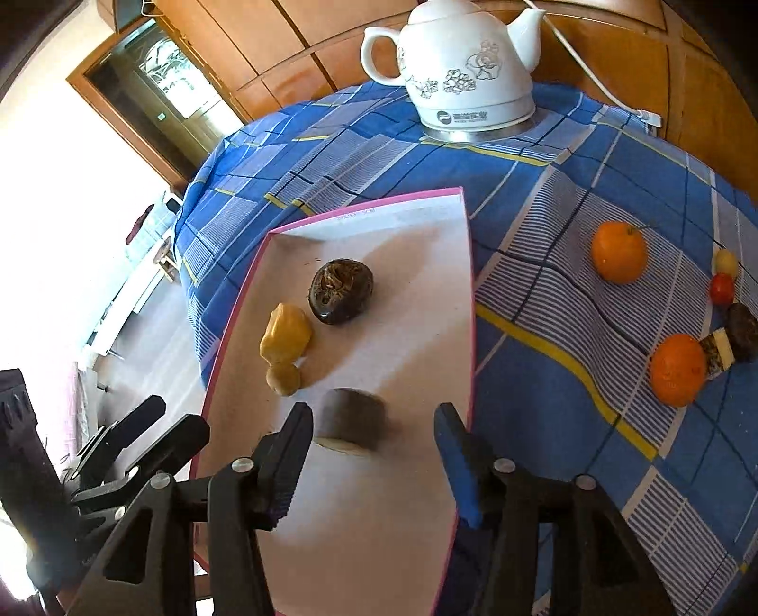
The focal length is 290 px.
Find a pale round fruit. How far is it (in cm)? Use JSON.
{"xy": [283, 377], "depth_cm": 18.1}
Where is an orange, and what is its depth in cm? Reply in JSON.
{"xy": [614, 264], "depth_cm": 12.3}
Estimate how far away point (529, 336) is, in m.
0.141
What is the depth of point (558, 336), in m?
0.128
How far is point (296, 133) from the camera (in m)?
0.489
